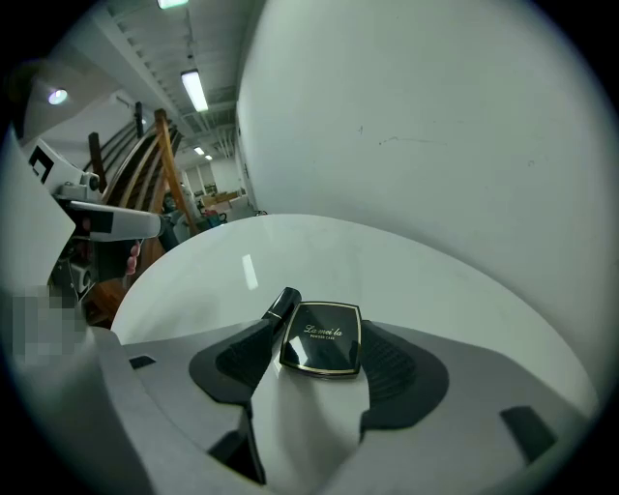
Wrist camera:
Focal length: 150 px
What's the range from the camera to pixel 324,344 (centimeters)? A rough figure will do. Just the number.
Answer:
11
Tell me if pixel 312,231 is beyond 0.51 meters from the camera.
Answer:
No.
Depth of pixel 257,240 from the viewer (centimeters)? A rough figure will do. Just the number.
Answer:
33
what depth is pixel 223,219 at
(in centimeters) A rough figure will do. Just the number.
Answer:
288
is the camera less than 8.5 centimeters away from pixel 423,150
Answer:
No.
